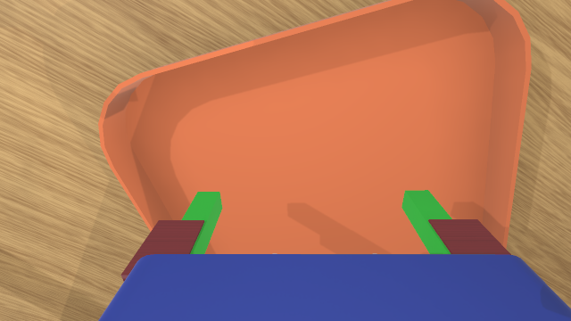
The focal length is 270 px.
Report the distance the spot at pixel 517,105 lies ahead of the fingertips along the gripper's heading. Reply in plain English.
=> Roughly 1.7 cm.
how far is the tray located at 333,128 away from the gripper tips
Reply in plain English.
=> Around 5.3 cm, I'd say.
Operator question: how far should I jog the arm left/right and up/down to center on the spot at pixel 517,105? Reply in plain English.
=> About 11.5 cm right and 5.4 cm up.
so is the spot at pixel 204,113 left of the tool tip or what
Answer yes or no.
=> Yes
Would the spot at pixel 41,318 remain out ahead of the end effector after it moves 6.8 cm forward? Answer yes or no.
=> No
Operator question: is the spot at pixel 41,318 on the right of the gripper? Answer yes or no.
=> No
